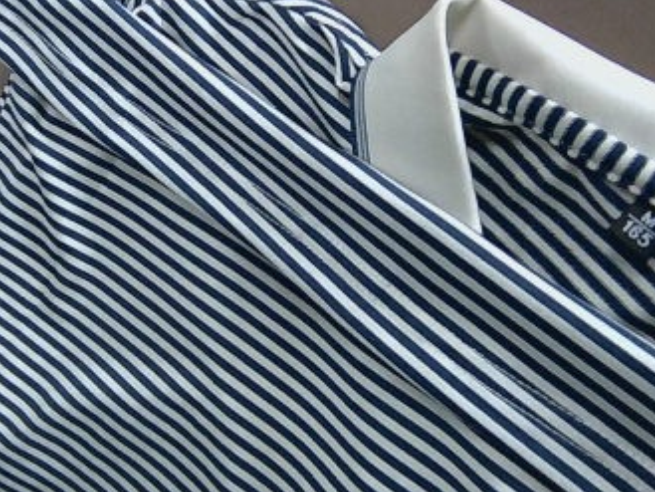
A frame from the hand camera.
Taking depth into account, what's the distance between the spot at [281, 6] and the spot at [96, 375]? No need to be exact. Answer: Roughly 149 millimeters.
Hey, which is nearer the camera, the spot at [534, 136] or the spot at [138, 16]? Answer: The spot at [534, 136].
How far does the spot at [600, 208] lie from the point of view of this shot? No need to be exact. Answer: Roughly 274 millimeters.
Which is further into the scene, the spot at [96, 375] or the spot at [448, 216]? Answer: The spot at [96, 375].
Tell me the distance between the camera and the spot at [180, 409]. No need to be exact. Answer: Roughly 319 millimeters.
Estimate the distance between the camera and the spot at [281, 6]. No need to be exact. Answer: Roughly 320 millimeters.
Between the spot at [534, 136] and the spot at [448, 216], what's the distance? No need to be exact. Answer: Roughly 35 millimeters.
